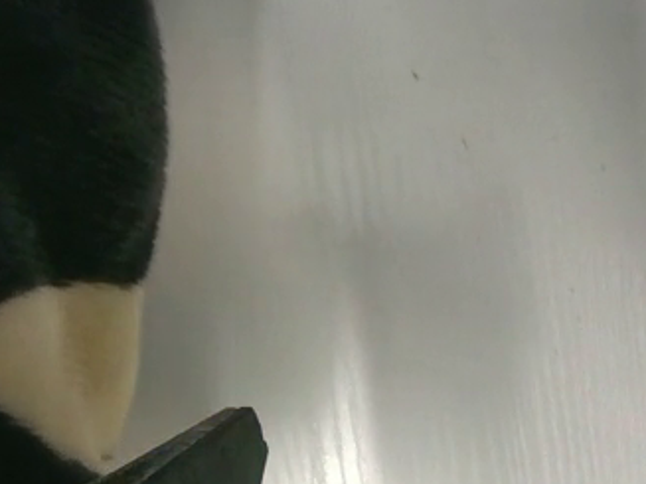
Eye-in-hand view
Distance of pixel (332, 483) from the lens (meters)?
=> 0.229 meters.
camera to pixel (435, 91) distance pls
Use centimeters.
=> 22.1 centimeters.
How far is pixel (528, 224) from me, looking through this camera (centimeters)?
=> 22.0 centimeters.
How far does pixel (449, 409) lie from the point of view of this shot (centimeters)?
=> 22.4 centimeters.
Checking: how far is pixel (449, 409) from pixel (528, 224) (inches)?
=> 2.1 inches.
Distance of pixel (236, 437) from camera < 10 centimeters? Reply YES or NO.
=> NO.
